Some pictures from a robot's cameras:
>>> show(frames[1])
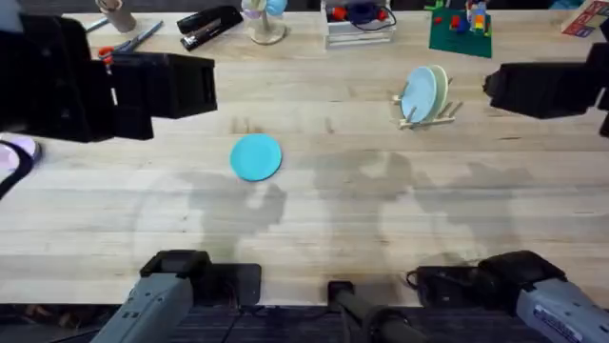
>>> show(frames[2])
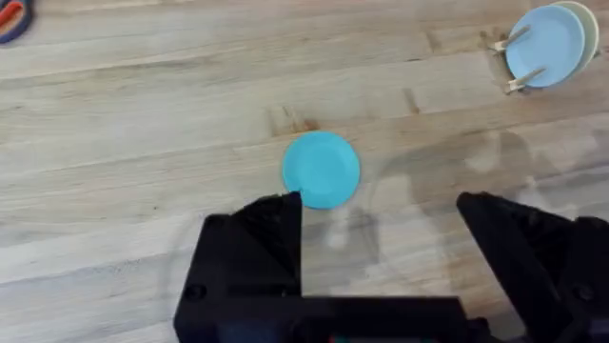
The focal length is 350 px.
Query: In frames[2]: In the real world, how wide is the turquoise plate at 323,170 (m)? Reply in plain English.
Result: 0.115 metres or so.
